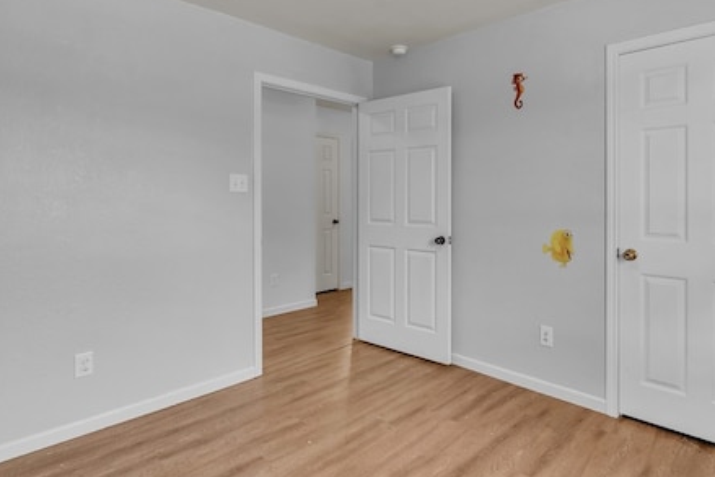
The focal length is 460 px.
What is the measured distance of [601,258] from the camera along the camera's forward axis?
2.48m

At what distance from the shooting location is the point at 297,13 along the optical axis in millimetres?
2892

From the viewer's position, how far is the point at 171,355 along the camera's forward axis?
2929mm

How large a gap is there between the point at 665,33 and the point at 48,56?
3130mm

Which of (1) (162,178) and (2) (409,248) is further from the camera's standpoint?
(2) (409,248)

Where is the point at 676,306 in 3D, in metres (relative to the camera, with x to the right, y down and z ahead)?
(1.64, 0.35, 2.20)

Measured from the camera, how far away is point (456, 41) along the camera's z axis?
3.16 m

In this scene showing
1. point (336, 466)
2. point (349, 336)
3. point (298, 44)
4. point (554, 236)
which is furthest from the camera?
point (349, 336)

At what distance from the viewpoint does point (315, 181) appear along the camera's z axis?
556 cm

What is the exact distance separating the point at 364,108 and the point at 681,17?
89.9 inches

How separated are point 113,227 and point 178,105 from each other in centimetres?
80

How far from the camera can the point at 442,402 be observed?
2772 mm

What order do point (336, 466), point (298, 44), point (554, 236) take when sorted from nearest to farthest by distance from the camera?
1. point (336, 466)
2. point (554, 236)
3. point (298, 44)

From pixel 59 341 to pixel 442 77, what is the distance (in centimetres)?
282

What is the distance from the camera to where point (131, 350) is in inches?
109

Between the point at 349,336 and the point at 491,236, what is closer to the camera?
the point at 491,236

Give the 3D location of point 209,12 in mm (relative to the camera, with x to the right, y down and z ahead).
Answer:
(-913, -1430, 2910)

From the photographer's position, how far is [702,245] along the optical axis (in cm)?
207

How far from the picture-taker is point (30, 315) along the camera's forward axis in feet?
8.05

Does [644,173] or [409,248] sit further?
[409,248]

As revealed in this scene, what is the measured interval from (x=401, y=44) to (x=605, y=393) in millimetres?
2727

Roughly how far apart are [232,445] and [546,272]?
1.99 meters

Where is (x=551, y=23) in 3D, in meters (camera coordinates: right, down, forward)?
(1.20, -1.33, 2.61)
